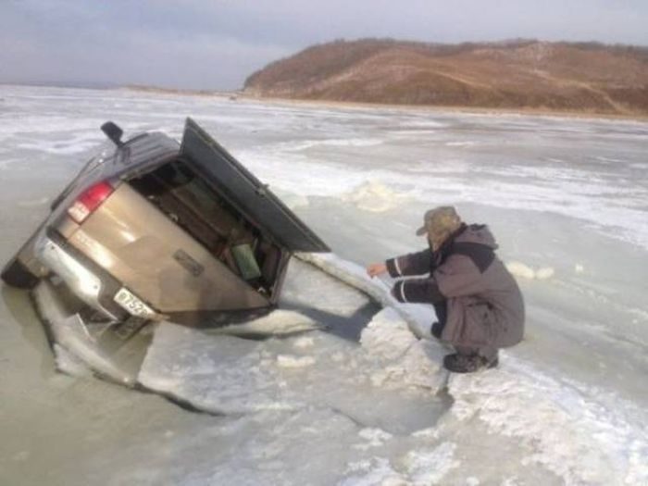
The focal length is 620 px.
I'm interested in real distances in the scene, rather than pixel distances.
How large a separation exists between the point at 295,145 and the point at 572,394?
43.3ft

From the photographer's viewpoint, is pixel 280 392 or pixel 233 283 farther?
pixel 233 283

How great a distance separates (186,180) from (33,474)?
2.97 m

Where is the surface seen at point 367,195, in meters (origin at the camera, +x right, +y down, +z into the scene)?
(0.65, -0.70, 9.17)

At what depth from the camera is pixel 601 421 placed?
3.38m

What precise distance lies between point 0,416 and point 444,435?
2320mm

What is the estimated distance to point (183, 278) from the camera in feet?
13.7

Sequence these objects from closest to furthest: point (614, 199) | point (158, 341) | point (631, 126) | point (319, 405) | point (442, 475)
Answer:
1. point (442, 475)
2. point (319, 405)
3. point (158, 341)
4. point (614, 199)
5. point (631, 126)

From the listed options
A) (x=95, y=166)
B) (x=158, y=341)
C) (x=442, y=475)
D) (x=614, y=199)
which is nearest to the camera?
(x=442, y=475)

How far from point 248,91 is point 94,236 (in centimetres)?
6415

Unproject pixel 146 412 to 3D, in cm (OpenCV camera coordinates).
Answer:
(-96, 92, 336)

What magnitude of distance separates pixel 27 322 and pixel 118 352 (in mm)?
864

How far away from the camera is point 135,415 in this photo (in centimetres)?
332

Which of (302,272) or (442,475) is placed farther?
(302,272)

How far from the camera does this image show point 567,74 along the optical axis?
170 ft

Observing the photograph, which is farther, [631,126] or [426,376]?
[631,126]

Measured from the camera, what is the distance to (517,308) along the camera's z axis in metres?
3.78

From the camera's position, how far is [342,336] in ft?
14.9

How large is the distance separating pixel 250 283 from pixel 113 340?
109 centimetres

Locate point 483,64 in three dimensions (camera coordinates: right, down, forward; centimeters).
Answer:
(1347, -1507, 5231)

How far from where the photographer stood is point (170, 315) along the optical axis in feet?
14.2

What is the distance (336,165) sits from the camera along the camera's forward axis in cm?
1295

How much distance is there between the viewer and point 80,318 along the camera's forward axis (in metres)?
4.34
